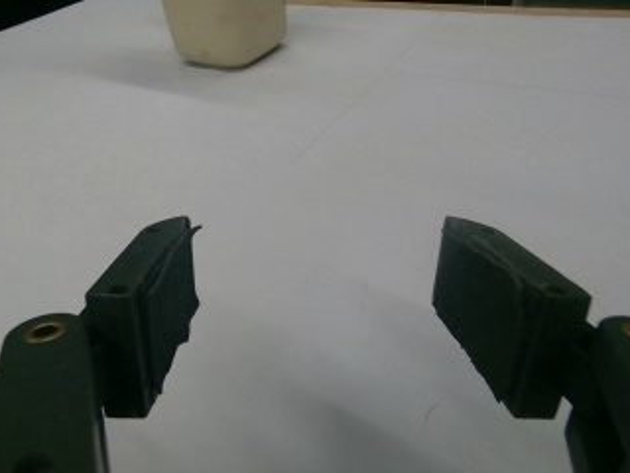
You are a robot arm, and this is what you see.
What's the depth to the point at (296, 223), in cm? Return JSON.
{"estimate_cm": 19.5}
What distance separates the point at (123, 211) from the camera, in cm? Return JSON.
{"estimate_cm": 21.0}
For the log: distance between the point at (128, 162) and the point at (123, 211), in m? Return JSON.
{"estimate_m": 0.049}
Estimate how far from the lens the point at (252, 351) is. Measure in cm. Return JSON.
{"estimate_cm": 14.5}
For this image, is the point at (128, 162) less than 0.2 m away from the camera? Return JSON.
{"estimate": false}
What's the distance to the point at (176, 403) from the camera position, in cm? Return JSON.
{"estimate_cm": 13.2}
